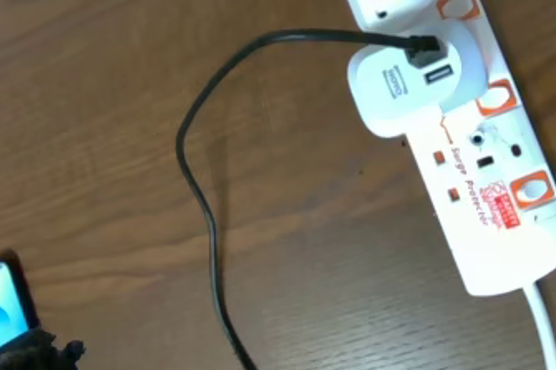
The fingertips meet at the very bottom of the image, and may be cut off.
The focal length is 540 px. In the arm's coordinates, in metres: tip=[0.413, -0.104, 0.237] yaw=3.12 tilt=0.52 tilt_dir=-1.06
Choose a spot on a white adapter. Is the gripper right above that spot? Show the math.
White adapter: pixel (457, 110)
Spot straight below the gripper: (424, 227)
Gap right in the picture ~ 0.020 m
Gap up in the picture ~ 0.068 m
Picture right, in the arm's axes = (cos(yaw), sin(yaw)) = (cos(3.12), sin(3.12)) = (-1.000, 0.022)
Picture up, in the arm's axes = (-sin(yaw), cos(yaw)) = (-0.022, -1.000)
Move = gap right * picture right + gap up * picture up = 0.020 * (-1.000, 0.022) + 0.068 * (-0.022, -1.000) = (-0.021, -0.068) m
Goal = tip + move = (0.413, -0.104) + (-0.021, -0.068) = (0.392, -0.172) m
Distance to move = sqrt((-0.021)**2 + (-0.068)**2) = 0.071 m
Lined up (within 0.02 m)? 0.071 >= 0.02, so no
